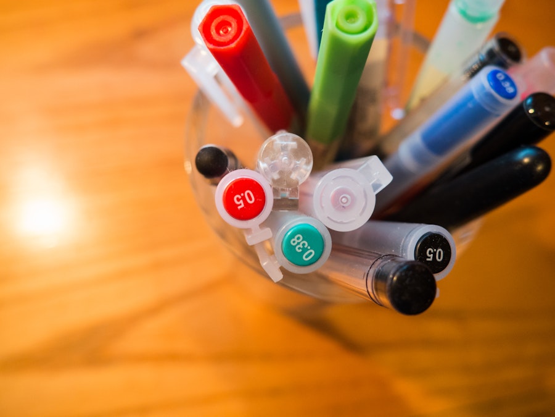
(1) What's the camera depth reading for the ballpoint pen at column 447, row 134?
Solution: 14.6 cm.
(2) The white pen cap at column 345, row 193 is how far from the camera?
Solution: 12.3 cm.
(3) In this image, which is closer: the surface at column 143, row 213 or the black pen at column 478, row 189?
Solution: The black pen at column 478, row 189.
